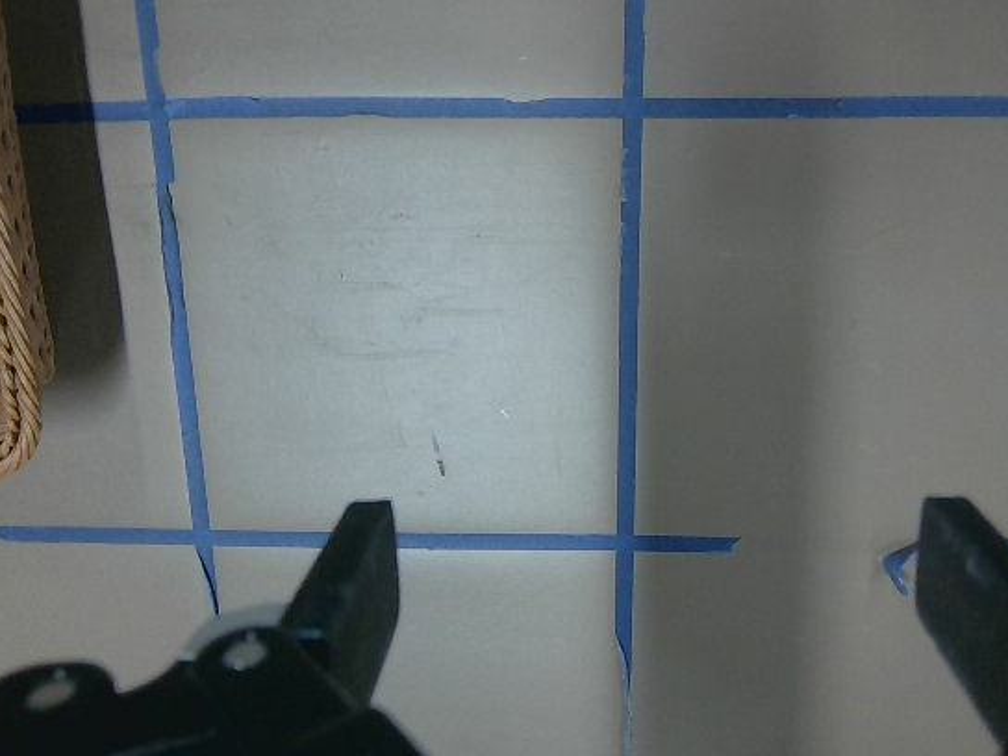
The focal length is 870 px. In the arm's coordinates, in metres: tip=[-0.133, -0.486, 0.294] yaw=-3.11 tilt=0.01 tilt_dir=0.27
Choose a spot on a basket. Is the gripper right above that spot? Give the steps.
Basket: at (19, 365)
Going straight down, the gripper lands at: (632, 265)
Error right in the image: about -0.285 m
Error up in the image: about -0.033 m
Image right, in the arm's axes = (cos(yaw), sin(yaw)) = (cos(-3.11), sin(-3.11)) = (-1.000, -0.032)
Image up, in the arm's axes = (-sin(yaw), cos(yaw)) = (0.032, -1.000)
Move = error right * image right + error up * image up = -0.285 * (-1.000, -0.032) + (-0.033) * (0.032, -1.000) = (0.284, 0.042) m
Goal = tip + move = (-0.133, -0.486) + (0.284, 0.042) = (0.151, -0.444) m
Length of the move = sqrt(0.284^2 + 0.042^2) = 0.287 m
Lined up (within 0.02 m)? 0.287 >= 0.02, so no
